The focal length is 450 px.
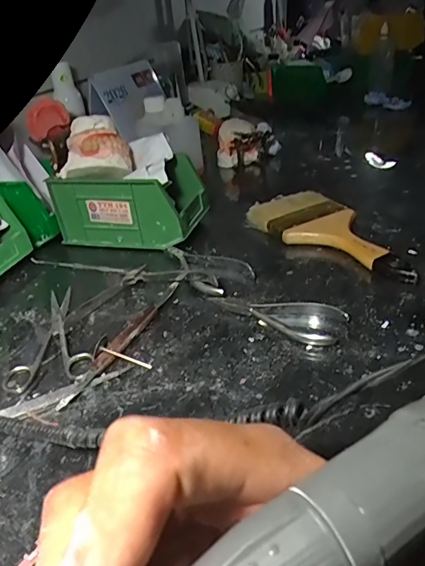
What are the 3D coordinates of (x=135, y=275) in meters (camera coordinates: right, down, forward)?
(-0.081, -0.007, 0.467)

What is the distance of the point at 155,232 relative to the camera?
20.69 inches

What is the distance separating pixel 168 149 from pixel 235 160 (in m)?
0.25

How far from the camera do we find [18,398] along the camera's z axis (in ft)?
1.12

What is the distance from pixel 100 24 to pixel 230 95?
0.36 metres

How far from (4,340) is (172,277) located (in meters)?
0.17

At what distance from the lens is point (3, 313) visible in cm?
44.7

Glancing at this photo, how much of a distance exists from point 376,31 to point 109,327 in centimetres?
123.8

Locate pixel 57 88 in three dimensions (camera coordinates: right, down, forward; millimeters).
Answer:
(-258, -324, 746)

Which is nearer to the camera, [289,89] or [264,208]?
[264,208]

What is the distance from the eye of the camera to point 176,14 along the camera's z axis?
3.820 ft

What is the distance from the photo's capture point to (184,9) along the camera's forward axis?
46.26 inches

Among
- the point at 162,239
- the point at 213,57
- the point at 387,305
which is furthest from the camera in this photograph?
the point at 213,57

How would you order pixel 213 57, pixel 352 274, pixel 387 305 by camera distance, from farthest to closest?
pixel 213 57 > pixel 352 274 > pixel 387 305

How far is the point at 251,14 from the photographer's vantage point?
2007 mm

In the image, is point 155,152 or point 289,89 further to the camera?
point 289,89

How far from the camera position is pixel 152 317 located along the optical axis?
40.8cm

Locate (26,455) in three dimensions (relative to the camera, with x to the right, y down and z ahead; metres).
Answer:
(-0.123, 0.114, 0.295)

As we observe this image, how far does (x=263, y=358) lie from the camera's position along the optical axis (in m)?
0.35

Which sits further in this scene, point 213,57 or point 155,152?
point 213,57

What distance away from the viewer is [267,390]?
323 millimetres

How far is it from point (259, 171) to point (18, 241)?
0.44 metres

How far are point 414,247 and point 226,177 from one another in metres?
0.41
